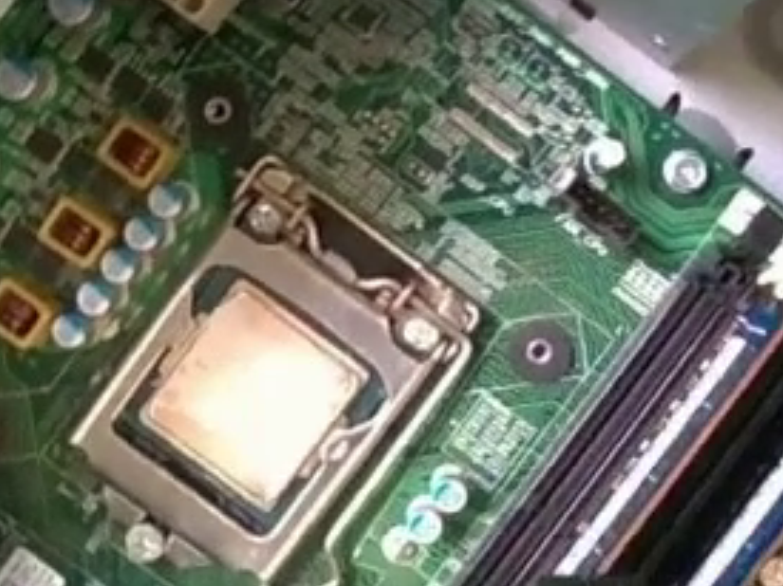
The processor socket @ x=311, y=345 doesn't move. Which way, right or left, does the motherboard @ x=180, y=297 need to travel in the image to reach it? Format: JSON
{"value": "right"}
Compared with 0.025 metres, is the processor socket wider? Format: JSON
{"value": true}
